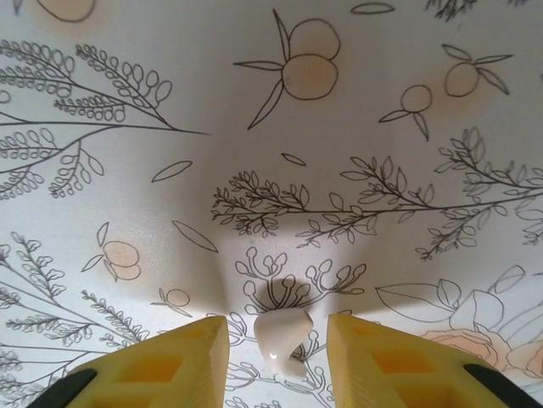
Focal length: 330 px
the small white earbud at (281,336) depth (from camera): 0.10 m.
